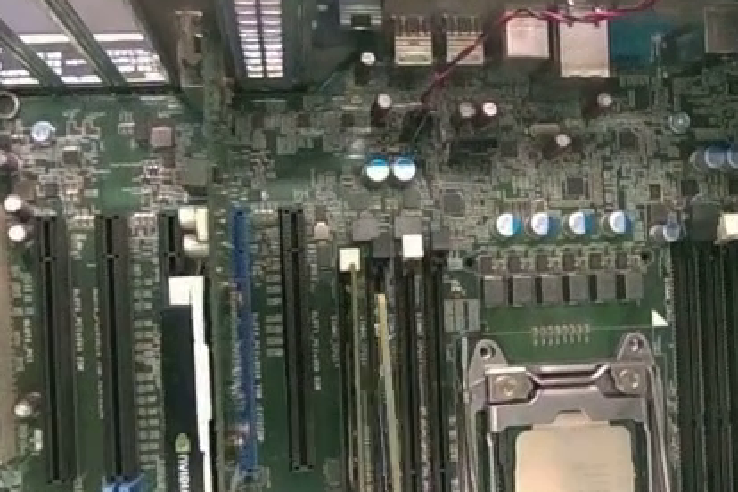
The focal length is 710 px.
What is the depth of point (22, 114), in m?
0.241
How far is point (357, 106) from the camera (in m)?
0.252
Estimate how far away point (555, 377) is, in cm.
25.2
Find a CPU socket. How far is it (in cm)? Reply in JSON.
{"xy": [569, 478], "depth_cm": 24.9}
